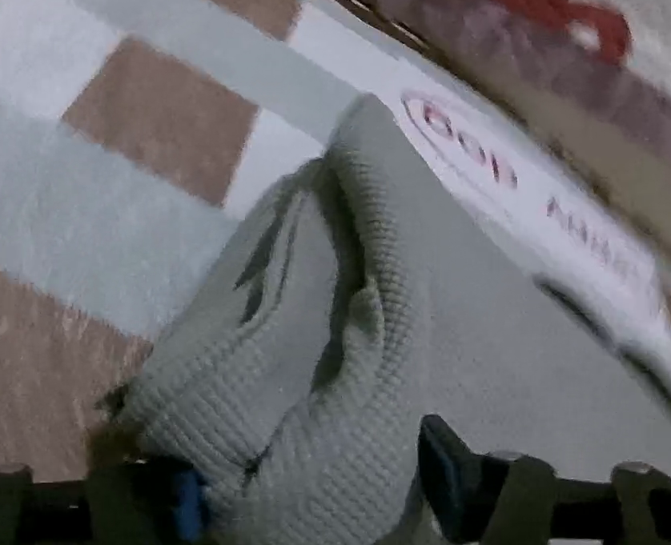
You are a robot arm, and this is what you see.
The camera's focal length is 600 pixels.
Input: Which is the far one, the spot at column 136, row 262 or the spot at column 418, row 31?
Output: the spot at column 418, row 31
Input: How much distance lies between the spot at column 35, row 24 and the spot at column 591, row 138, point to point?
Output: around 41.1 centimetres
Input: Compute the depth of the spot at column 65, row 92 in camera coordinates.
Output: around 19.7 centimetres
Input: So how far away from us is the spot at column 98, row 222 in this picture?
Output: around 17.9 centimetres
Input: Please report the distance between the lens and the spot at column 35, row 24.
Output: around 20.5 centimetres
